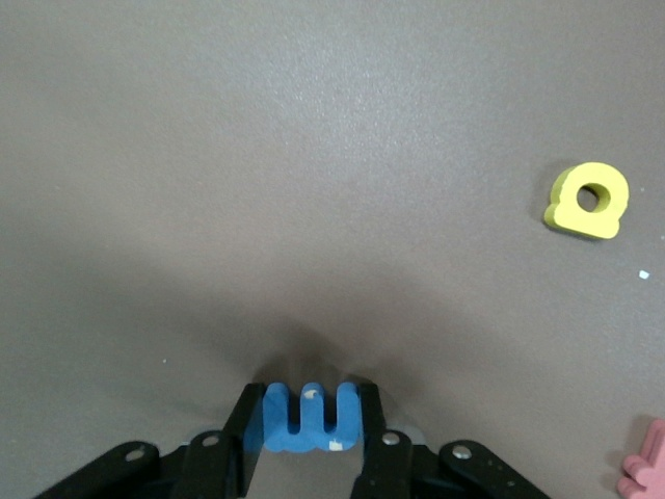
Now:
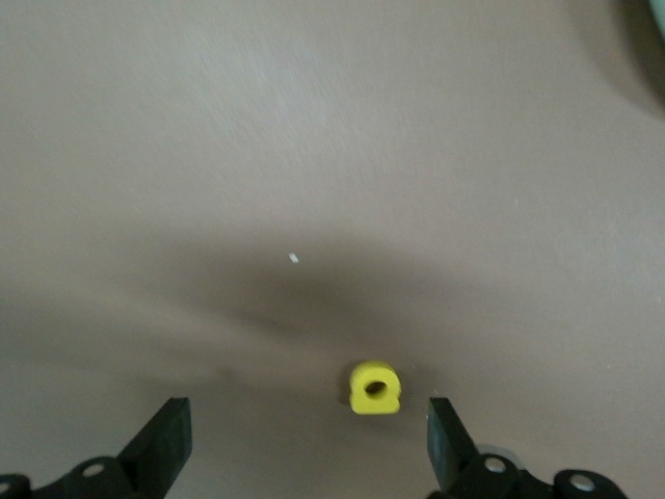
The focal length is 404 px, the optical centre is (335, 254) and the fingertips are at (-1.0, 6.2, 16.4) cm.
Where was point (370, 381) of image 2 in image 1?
[588, 184]
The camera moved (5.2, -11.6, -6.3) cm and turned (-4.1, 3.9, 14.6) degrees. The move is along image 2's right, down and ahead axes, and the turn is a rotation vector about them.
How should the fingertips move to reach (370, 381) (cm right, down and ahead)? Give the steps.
In image 1: (588, 184)
Lens distortion: small
Corrected for the turn = (588, 184) rotated by (4.1, -3.9, -14.6) degrees = (528, 100)
Shift in y = 100 - 381 = -281 px
Pixels from centre = 100 - 254 = -154 px
Depth = (focal length * move down - pixels from centre * move ahead) / shift = (404 * (-11.6) - (-154) * (-6.3)) / (-281) = (-4686.4 - 970.2) / (-281) = -5656.6 / (-281) = 20.1 cm
Right of the camera = (x - centre x) * depth / focal length = (370 - 335) * 20.1 / 404 = 1.7 cm
Down from the camera = (y - centre y) * depth / focal length = (381 - 254) * 20.1 / 404 = 6.3 cm
Offset = (right, down, depth) - fingertips = (1.7, 6.3, 20.1) - (-1.0, 6.2, 16.4) = (2.7, 0.1, 3.7) cm
Between the fingers? no
